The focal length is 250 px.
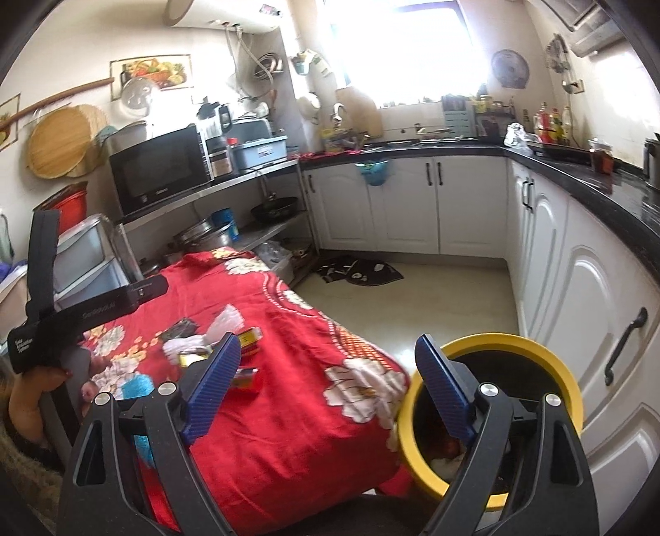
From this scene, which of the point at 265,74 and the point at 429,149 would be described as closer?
the point at 429,149

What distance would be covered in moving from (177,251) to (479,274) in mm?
1652

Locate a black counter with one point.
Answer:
(612,197)

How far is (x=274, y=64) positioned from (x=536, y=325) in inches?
82.99

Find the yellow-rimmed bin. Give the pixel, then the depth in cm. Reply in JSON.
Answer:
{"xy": [532, 363], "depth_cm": 27.3}

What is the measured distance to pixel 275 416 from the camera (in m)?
0.238

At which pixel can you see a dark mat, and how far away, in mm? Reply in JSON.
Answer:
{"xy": [359, 272], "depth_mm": 1588}

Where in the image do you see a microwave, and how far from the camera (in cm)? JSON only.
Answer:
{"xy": [161, 169], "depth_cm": 75.9}

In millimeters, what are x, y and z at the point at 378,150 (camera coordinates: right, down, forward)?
(288, -688, 1312)

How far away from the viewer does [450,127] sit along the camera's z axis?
1.385m

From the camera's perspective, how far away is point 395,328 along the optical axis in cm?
111.8

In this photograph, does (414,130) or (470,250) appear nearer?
(470,250)

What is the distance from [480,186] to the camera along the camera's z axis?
1096mm

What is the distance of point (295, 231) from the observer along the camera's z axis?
1796 millimetres

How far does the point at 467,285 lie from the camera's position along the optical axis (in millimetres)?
1247

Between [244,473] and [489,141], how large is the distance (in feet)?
5.971

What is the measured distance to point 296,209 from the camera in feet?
5.467

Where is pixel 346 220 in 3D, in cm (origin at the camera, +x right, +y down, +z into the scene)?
(12.0, -32.4, 161.1)

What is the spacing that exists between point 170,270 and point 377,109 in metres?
1.751

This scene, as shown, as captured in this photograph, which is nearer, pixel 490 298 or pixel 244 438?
pixel 244 438

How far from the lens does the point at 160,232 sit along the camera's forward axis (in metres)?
1.151
